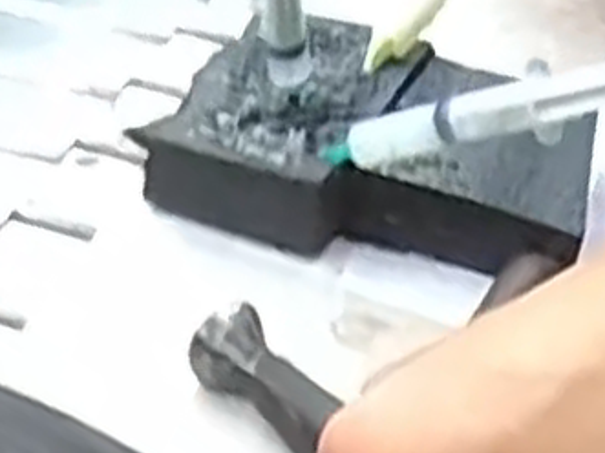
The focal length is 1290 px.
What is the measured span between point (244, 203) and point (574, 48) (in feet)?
0.79

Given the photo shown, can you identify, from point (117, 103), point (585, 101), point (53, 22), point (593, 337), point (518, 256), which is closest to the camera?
point (593, 337)

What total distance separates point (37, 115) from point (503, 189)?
0.908ft

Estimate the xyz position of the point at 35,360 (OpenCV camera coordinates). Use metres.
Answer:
(-0.105, 0.053, 0.507)

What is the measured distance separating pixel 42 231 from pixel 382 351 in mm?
198

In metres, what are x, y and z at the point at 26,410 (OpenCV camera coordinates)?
(-0.059, 0.039, 0.275)

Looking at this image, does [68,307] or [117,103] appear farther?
[117,103]

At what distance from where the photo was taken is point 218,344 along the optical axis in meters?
0.41

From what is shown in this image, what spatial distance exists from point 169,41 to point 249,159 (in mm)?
253

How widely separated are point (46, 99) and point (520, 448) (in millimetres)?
488

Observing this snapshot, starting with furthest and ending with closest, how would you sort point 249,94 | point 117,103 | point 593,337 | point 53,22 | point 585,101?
point 53,22 > point 117,103 > point 249,94 > point 585,101 > point 593,337

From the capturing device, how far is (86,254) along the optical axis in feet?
1.84

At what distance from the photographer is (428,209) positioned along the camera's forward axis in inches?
18.77

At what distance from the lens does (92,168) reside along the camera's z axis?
24.08 inches

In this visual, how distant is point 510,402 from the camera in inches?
8.95

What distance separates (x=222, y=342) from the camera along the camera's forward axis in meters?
0.41

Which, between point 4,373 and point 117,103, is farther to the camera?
point 117,103

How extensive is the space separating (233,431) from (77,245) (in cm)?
17.7

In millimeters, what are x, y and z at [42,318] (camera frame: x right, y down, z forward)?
(-106, 38, 528)

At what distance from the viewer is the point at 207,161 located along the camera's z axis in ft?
1.57

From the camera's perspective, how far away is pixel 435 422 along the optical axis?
0.23 m

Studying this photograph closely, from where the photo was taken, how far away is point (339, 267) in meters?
0.48
